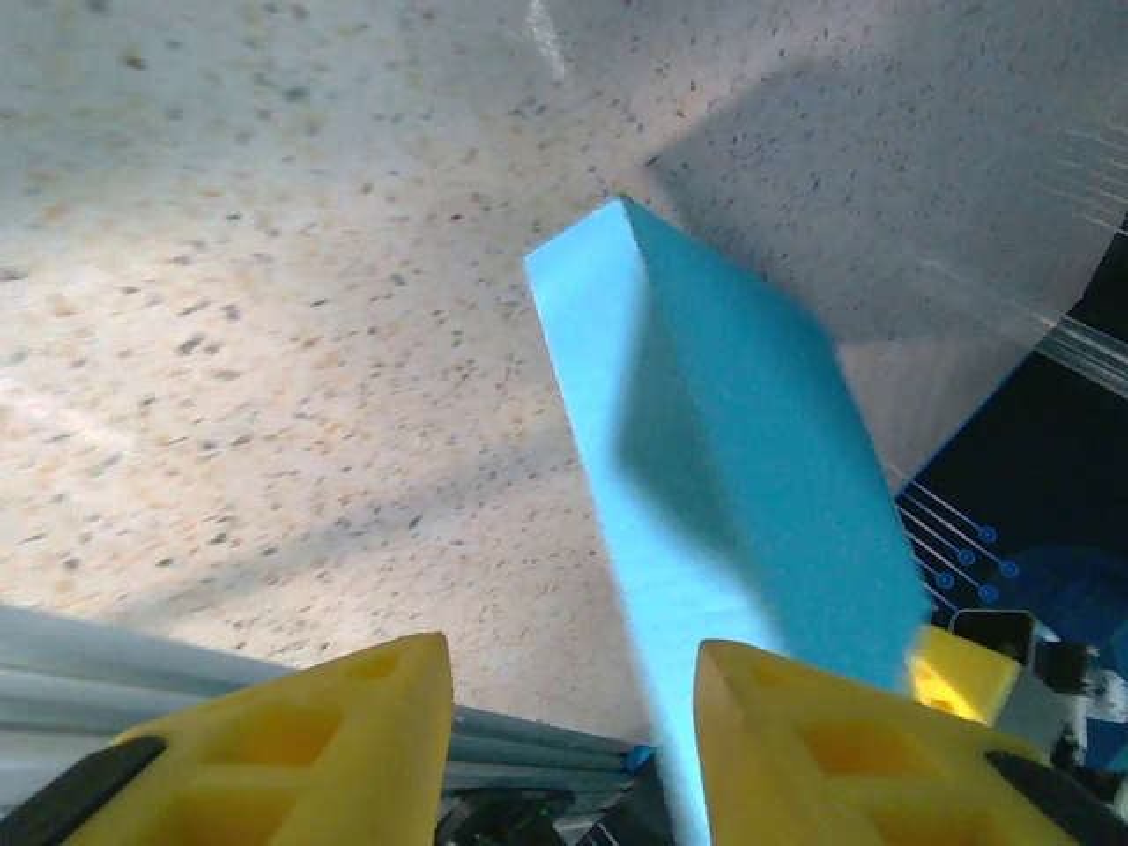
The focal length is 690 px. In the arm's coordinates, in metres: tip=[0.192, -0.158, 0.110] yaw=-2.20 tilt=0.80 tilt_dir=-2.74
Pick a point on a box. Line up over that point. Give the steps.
Box: at (741, 459)
Where the gripper would land: (259, 313)
Error right in the picture ≈ 0.066 m
Error up in the picture ≈ -0.028 m
Picture right, in the arm's axes = (cos(yaw), sin(yaw)) = (cos(-2.20), sin(-2.20)) = (-0.589, -0.808)
Picture up, in the arm's axes = (-sin(yaw), cos(yaw)) = (0.808, -0.589)
Move = error right * picture right + error up * picture up = 0.066 * (-0.589, -0.808) + (-0.028) * (0.808, -0.589) = (-0.061, -0.037) m
Target = tip + move = (0.192, -0.158) + (-0.061, -0.037) = (0.131, -0.195) m
Distance to move = sqrt((-0.061)^2 + (-0.037)^2) = 0.071 m
Lined up before moving (within 0.02 m)? 0.071 >= 0.02, so no
